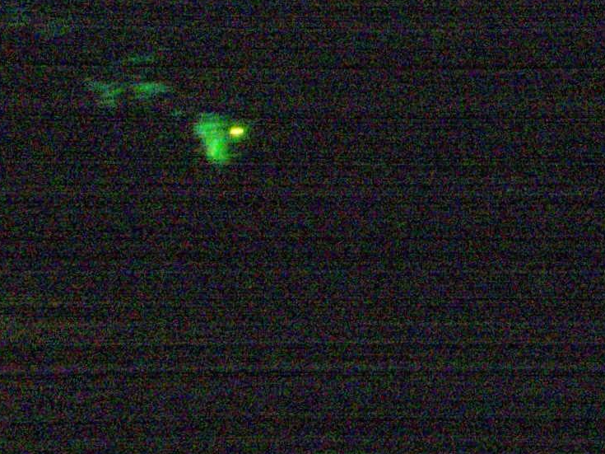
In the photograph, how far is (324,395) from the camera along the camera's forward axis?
9306mm

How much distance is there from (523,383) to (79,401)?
4631 mm

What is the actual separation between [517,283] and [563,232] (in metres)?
0.90

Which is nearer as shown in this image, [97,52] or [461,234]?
[461,234]

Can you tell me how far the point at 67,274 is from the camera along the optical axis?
671 inches

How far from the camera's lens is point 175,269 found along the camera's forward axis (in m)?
15.7

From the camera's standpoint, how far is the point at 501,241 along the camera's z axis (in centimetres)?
1086

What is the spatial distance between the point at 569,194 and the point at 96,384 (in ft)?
19.3

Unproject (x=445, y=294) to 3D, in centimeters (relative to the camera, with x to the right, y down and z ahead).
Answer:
(208, 94, 1149)

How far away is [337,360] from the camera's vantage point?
7.19 metres

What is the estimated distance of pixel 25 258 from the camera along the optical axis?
60.0ft

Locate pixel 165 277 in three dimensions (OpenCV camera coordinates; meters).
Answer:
(-2.46, 0.89, 15.28)

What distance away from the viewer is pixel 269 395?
27.9 ft

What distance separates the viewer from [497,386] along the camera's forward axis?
618cm

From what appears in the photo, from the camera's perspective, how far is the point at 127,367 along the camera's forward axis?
12.2 m

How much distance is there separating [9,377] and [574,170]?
7.11m

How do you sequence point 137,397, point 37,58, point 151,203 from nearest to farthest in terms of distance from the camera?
point 137,397, point 37,58, point 151,203

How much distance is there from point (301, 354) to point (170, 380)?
2.37 meters

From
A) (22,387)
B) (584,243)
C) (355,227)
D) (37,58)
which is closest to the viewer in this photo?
(22,387)

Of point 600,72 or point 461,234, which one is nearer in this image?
point 600,72

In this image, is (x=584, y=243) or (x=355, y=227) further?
(x=355, y=227)

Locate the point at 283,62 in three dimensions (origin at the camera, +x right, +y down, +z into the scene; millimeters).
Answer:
(-262, -2458, 12799)

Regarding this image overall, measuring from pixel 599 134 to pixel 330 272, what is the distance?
4498mm
